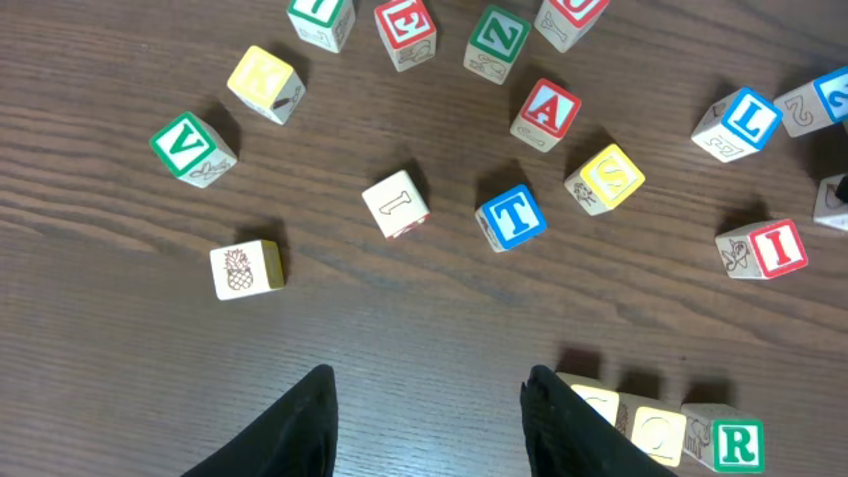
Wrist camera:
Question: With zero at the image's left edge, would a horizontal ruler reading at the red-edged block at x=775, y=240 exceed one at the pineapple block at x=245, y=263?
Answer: yes

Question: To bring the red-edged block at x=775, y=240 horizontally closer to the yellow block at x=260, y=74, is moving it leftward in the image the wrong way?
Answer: no

